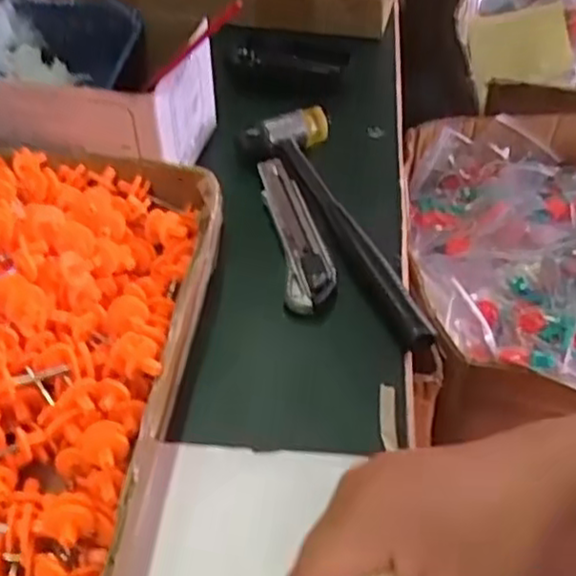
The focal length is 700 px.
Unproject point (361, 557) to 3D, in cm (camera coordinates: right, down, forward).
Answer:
(3.0, 10.9, 28.7)

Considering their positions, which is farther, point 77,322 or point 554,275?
point 554,275

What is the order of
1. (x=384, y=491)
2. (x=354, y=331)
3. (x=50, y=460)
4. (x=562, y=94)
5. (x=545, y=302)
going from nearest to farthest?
(x=384, y=491), (x=50, y=460), (x=354, y=331), (x=545, y=302), (x=562, y=94)

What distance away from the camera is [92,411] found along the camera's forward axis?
0.362 m

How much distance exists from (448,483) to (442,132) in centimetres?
69.1

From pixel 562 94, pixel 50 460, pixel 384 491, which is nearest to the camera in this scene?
pixel 384 491

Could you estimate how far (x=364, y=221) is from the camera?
0.769 meters

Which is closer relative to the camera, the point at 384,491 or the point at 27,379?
the point at 384,491

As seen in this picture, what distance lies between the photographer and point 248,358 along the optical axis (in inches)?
25.71

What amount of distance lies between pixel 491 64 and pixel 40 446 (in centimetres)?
88.5

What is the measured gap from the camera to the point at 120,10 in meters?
0.545

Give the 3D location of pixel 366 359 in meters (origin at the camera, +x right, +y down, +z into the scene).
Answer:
(0.073, 0.066, 0.658)

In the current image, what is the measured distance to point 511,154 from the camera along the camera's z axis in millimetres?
949

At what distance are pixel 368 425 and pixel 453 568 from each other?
0.394 metres

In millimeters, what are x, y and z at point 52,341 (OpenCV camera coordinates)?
(-127, 29, 381)

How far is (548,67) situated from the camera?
1124 mm

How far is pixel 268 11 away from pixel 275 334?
309mm

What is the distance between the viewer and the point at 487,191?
0.929 metres

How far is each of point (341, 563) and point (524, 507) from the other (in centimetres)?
7.9

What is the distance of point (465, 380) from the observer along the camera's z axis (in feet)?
2.165

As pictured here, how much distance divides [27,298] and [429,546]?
0.226 m

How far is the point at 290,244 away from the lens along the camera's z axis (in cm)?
48.6

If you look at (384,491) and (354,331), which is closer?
(384,491)
